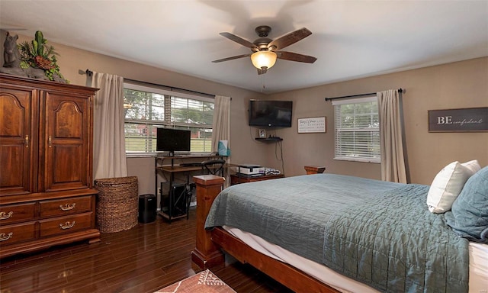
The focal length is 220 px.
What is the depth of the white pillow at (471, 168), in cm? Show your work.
Edges: (466, 168), (477, 160)
True size ~ 9.7 cm
Size in pixels = sqrt((477 - 466)**2 + (168 - 160)**2) = 14 px
Depth = focal length * true size / size in pixels = 220 * 9.7 / 14 = 152.4 cm
